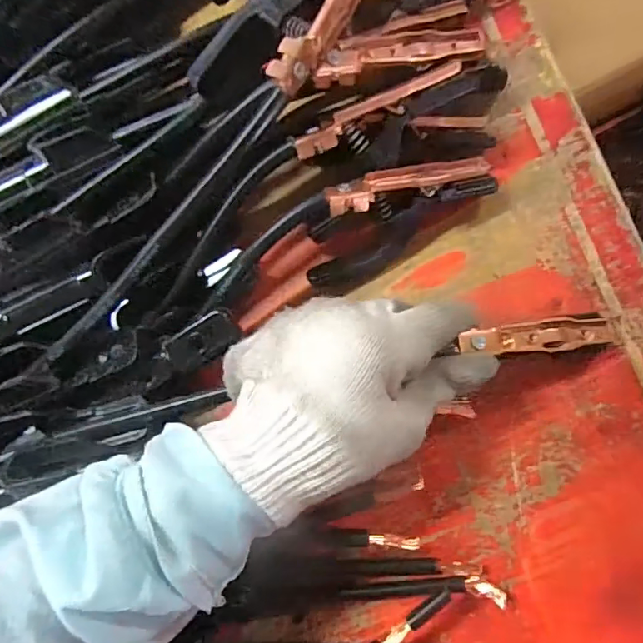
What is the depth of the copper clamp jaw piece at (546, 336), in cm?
27.7
